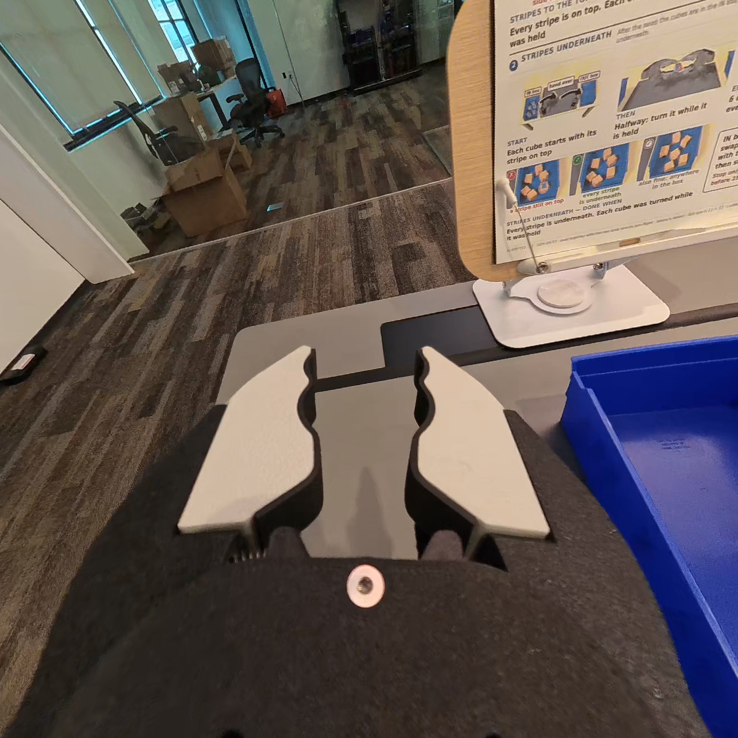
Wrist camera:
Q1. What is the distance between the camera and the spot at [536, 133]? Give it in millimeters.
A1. The depth is 274 millimeters.

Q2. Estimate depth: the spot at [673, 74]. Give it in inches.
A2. Approximately 10 inches.

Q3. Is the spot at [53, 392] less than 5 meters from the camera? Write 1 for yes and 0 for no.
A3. 1

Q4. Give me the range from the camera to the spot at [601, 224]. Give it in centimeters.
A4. Its depth is about 31 centimeters.

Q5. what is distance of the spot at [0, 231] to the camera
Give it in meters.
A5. The depth is 2.12 meters.

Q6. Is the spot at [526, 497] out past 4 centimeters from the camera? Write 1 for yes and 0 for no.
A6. 1

